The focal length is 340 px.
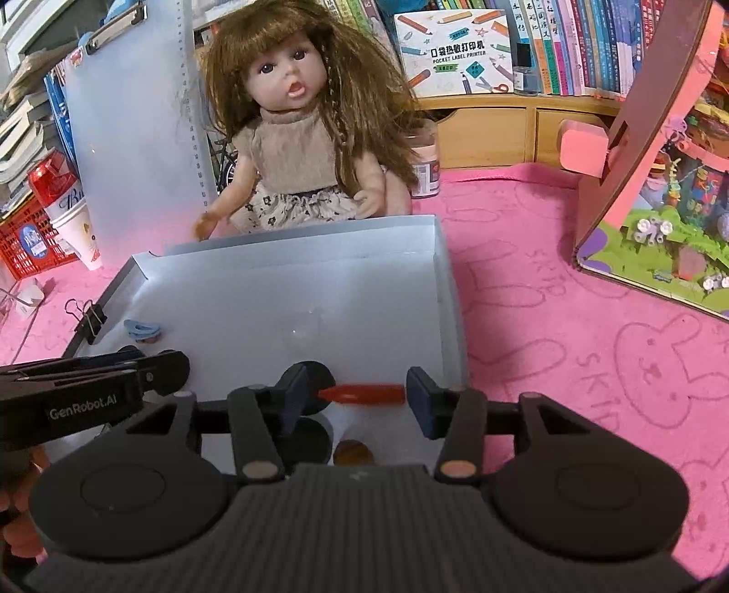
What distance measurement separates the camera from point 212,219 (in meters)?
0.300

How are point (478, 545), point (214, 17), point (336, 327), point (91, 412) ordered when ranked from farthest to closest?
point (214, 17)
point (336, 327)
point (91, 412)
point (478, 545)

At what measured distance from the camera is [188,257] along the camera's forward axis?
0.951 ft

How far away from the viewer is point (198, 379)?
209mm

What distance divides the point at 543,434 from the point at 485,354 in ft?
0.442

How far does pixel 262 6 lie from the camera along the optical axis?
0.643 feet

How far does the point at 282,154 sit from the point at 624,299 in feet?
1.015

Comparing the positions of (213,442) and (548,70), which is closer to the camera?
(213,442)

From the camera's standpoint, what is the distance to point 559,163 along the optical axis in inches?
12.74

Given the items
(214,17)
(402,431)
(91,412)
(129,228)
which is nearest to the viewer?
(91,412)

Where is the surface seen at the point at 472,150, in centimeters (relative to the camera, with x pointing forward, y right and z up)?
(33.8, 12.4, 15.4)

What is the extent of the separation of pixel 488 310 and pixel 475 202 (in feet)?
0.468

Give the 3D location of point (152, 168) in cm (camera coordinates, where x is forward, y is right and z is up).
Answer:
(31.4, -23.4, 13.7)

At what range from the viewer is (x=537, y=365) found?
17.9cm

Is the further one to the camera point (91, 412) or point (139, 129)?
point (139, 129)

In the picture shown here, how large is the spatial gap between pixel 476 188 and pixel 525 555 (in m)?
0.348

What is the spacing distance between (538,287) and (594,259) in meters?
0.051

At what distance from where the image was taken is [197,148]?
0.297 metres

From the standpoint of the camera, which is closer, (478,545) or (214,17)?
(478,545)

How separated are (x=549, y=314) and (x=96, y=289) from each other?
0.481 metres

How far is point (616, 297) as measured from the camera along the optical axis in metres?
0.197

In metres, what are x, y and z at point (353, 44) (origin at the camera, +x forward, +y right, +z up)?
(0.231, -0.005, 0.205)

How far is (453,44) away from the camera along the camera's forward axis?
0.271 metres
